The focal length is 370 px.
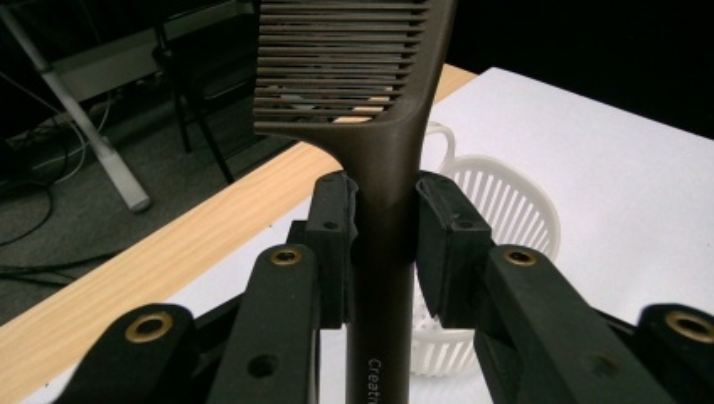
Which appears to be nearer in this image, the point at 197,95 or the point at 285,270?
the point at 285,270

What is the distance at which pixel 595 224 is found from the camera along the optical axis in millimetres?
330

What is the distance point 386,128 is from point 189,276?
307 mm

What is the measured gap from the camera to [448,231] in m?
0.08

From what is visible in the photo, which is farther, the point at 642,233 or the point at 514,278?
the point at 642,233

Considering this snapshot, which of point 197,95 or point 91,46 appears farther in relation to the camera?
point 91,46

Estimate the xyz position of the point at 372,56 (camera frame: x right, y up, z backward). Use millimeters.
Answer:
(4, 39, -99)

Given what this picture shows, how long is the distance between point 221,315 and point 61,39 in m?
1.76

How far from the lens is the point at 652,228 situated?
32.4 cm

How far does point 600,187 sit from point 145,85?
203.8cm

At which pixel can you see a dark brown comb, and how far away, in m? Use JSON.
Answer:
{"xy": [371, 127], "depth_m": 0.096}

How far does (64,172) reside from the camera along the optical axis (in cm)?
145.2

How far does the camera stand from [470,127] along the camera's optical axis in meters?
0.43

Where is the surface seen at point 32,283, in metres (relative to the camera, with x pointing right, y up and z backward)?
(-1.007, -0.253, -1.125)

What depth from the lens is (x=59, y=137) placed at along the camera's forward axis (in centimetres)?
162.1

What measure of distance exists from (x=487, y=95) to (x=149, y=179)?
4.423 ft

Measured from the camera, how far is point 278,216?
0.38 meters

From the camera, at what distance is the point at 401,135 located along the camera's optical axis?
0.316 ft
